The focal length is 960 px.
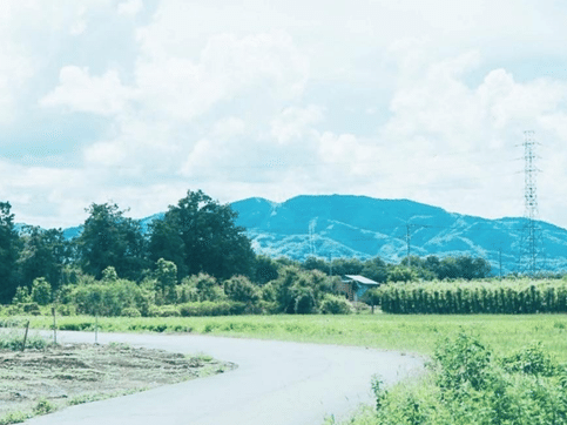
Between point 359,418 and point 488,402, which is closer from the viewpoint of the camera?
point 488,402

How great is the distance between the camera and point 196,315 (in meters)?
75.4

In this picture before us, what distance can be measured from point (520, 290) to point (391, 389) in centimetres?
5498

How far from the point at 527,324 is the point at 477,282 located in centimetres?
2579

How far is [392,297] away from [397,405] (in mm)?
64226

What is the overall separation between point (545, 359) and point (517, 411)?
8.13 metres

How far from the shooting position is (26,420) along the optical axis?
17451 mm

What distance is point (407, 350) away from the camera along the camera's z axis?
122 ft

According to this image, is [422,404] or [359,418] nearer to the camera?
[422,404]

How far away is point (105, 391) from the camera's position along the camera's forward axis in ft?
76.7

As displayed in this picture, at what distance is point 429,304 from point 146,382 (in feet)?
170

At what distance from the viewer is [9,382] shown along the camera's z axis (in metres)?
25.3

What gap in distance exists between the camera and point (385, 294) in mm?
77475

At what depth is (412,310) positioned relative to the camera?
7637cm

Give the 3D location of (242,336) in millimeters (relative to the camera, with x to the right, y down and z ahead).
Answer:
(-2087, 6274, 48568)

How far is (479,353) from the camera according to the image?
16.5 metres

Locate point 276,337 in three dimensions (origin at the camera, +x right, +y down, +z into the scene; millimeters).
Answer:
(-353, 6101, 46897)

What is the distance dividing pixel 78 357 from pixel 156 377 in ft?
25.5

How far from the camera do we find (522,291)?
72.0 metres

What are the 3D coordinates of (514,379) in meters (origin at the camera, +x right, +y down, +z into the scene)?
(3.05, 2.21, 12.92)

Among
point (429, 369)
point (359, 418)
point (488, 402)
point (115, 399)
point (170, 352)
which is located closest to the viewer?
point (488, 402)

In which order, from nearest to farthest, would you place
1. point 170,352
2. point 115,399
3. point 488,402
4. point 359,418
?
point 488,402 < point 359,418 < point 115,399 < point 170,352

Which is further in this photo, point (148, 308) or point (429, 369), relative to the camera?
point (148, 308)
